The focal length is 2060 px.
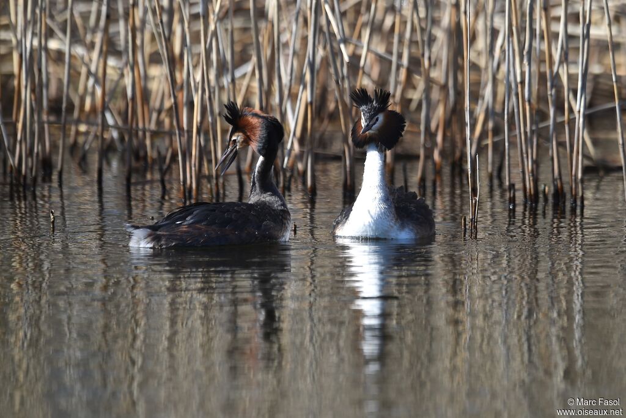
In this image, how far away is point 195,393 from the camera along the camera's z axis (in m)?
8.35

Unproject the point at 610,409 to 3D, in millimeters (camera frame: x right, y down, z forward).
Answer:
(1169, 786, 8086)

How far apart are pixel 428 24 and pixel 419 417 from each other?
42.1 ft

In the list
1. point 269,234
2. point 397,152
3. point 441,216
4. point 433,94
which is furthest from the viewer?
point 433,94

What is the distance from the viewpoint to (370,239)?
52.7 feet

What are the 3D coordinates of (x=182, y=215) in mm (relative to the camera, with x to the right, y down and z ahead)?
(-964, 50, 15195)

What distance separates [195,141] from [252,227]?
11.6ft

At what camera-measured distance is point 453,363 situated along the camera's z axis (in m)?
9.08

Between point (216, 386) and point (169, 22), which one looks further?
point (169, 22)

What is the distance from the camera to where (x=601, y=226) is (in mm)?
16781

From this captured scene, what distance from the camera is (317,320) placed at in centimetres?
1055

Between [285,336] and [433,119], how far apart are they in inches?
719

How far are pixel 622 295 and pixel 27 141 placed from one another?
9.88m

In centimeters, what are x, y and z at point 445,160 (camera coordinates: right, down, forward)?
(167, -61, 2584)

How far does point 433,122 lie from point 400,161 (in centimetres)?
151

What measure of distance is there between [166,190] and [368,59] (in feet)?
35.9

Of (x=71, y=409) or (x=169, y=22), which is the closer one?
(x=71, y=409)

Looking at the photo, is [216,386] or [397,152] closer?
[216,386]

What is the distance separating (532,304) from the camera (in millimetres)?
11195

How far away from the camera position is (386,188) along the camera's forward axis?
16203 mm

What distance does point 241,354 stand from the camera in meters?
9.37

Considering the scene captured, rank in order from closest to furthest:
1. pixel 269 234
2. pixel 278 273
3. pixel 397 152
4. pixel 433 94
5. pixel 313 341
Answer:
pixel 313 341 < pixel 278 273 < pixel 269 234 < pixel 397 152 < pixel 433 94

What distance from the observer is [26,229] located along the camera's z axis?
16656 millimetres
